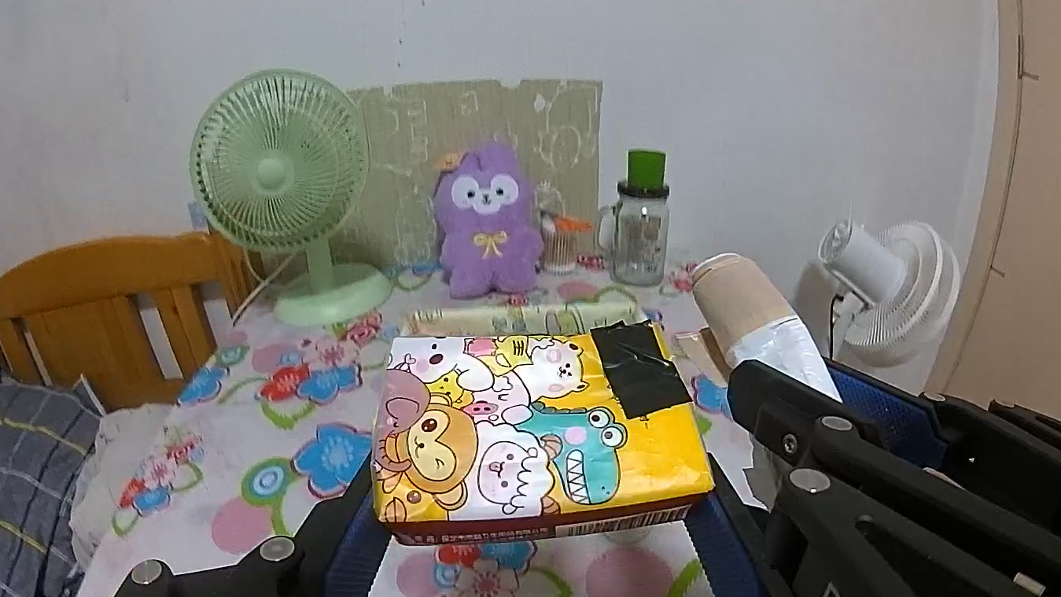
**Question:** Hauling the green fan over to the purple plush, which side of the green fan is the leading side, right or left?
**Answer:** Right.

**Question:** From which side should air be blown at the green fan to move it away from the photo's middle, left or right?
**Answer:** Right.

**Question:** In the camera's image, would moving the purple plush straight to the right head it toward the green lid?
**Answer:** Yes.

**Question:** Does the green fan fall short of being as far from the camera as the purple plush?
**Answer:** Yes.

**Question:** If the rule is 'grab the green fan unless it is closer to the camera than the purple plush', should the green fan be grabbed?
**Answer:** No.

